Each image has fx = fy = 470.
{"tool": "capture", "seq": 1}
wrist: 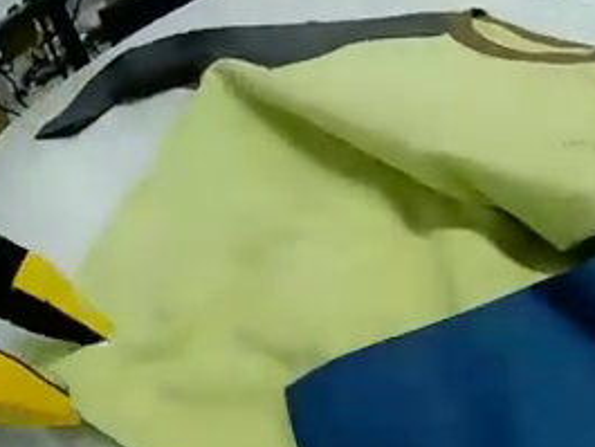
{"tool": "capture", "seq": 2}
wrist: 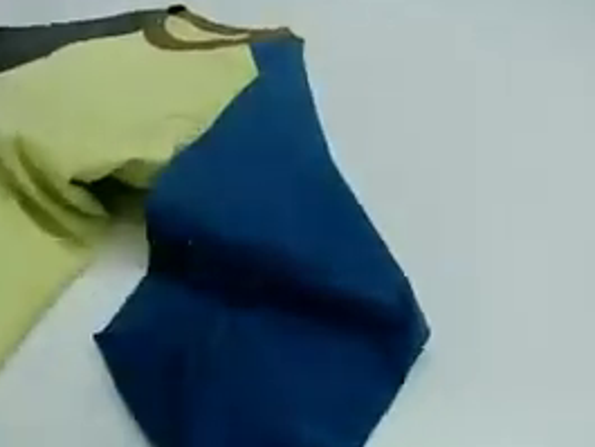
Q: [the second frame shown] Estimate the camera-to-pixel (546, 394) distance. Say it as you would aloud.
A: One hundred sixty-four millimetres.
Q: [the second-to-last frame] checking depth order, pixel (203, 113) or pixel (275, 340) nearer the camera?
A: Pixel (275, 340).
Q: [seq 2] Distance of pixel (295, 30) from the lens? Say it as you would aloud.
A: Three hundred eighty-one millimetres.
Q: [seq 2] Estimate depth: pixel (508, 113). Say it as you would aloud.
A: Three hundred seven millimetres.
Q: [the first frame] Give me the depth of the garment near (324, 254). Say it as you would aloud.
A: One hundred eighty millimetres.
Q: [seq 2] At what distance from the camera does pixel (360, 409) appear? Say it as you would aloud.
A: One hundred fifty-eight millimetres.
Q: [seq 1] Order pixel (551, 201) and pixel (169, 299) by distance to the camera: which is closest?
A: Pixel (551, 201).
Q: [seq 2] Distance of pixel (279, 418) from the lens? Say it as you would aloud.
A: One hundred thirty-seven millimetres.
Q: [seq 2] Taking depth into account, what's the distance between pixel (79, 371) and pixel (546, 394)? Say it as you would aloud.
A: One hundred ninety-two millimetres.
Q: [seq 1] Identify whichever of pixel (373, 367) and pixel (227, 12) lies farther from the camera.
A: Pixel (227, 12).
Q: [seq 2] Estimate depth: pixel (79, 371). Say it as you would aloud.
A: One hundred seventy-two millimetres.
